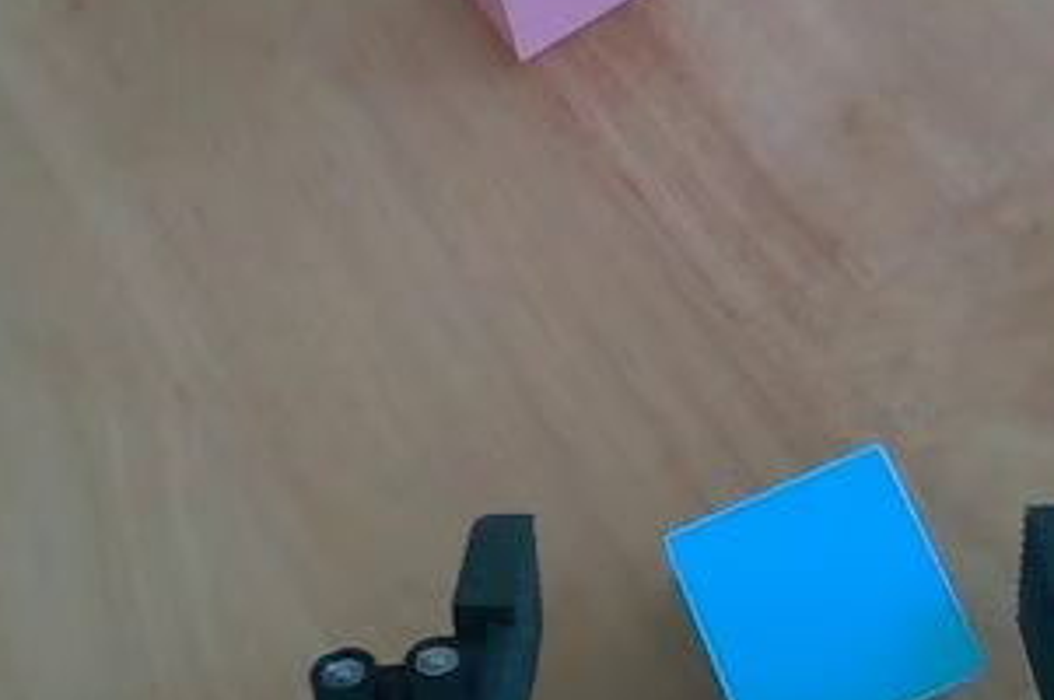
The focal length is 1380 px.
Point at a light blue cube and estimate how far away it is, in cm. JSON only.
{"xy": [824, 600], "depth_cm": 16.5}
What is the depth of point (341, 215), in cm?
22.3
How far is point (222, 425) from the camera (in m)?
0.210
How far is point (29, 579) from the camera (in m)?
0.201
